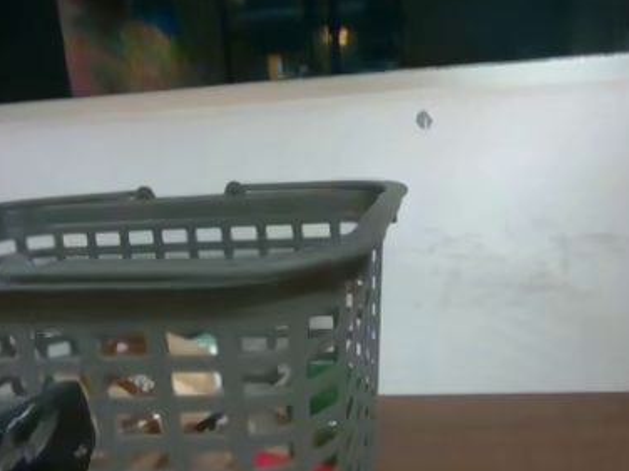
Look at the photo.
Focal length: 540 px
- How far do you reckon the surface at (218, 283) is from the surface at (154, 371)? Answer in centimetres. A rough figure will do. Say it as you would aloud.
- seven centimetres
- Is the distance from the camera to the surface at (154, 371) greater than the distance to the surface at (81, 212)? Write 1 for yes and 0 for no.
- 0
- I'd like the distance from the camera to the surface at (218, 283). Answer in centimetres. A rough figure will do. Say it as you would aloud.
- twenty-four centimetres
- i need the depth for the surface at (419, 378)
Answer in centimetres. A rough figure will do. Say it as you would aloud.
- sixty-six centimetres
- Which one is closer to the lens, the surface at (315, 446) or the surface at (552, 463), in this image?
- the surface at (315, 446)
